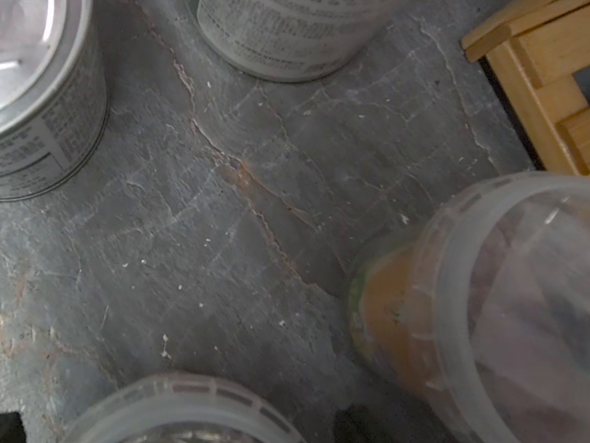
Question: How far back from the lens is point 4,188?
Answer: 0.114 m.

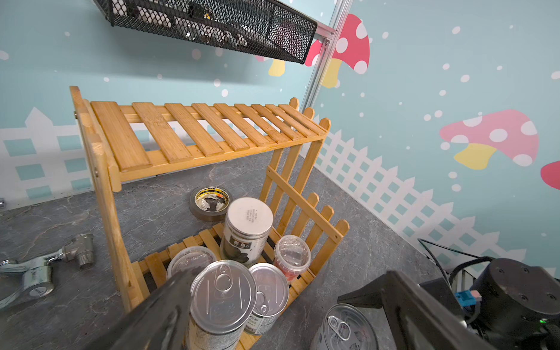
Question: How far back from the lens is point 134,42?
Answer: 0.383 m.

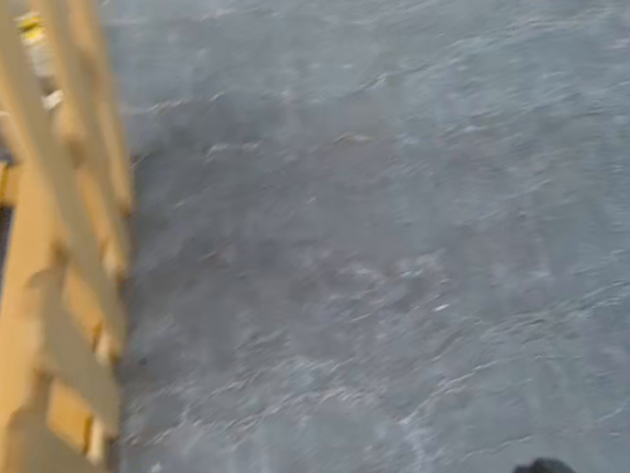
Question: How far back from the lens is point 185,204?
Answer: 0.375 m.

